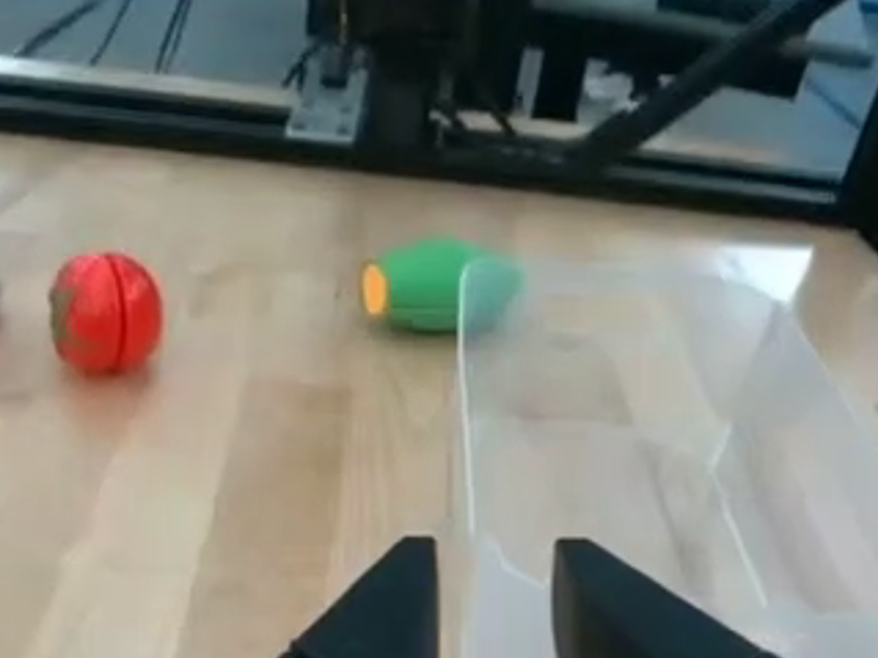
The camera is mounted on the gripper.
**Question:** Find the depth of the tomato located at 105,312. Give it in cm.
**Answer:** 38.8 cm.

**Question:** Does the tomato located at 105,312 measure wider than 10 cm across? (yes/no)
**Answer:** No.

